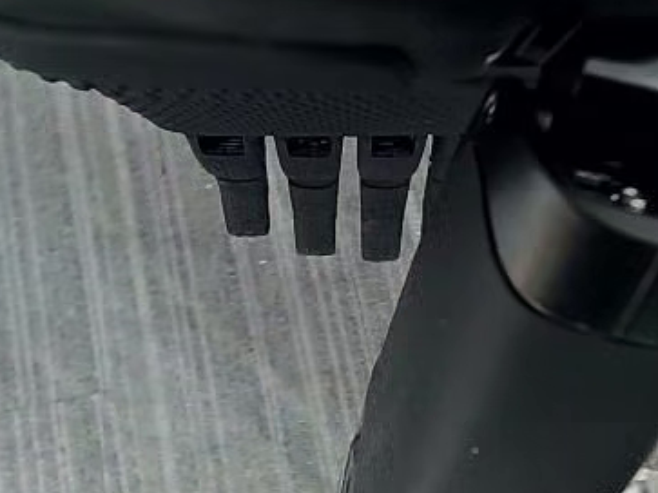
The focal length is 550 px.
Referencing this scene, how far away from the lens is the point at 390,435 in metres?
0.08

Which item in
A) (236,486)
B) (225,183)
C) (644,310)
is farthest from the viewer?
(236,486)

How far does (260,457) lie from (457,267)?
0.54 meters

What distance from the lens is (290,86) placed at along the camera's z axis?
0.215ft

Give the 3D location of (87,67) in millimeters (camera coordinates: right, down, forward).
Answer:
(-27, -20, 64)

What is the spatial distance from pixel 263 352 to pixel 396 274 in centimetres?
16.3

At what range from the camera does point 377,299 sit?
1.926ft

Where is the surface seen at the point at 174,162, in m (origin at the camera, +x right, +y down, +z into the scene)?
(-0.170, -0.094, 0.614)

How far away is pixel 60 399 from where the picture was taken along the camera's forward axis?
560 mm

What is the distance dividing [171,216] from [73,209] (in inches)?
4.01

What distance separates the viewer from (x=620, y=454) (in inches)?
2.40

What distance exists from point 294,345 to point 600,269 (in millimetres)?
537

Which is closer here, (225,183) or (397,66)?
(397,66)

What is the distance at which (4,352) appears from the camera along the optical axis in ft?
1.86

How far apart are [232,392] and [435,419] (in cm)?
52.6

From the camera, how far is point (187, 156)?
0.62 m

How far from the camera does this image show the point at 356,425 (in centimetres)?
56.1

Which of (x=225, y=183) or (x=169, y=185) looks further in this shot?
(x=169, y=185)

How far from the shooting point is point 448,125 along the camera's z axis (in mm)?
74

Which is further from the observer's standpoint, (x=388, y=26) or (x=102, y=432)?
(x=102, y=432)

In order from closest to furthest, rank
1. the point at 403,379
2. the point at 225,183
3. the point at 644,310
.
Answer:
the point at 644,310 → the point at 403,379 → the point at 225,183

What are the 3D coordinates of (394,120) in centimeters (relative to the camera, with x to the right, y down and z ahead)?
(0.9, -1.8, 7.6)

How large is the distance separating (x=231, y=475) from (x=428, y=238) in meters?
0.54
